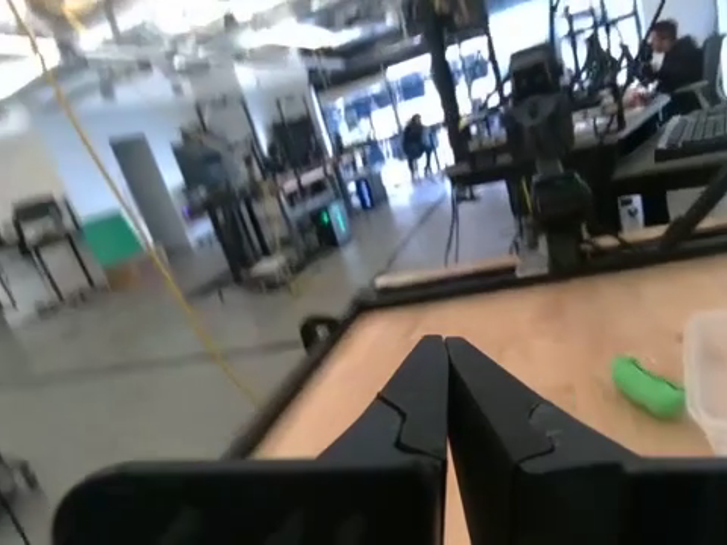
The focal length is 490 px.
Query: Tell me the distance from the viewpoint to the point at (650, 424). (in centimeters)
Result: 39.6 centimeters
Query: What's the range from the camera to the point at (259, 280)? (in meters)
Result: 4.739 meters
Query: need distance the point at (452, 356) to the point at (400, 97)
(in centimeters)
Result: 534.5 centimeters
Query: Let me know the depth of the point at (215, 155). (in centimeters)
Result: 463.9 centimeters
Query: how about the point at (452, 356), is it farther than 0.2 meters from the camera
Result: no
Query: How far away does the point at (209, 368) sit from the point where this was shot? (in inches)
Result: 126.0 inches
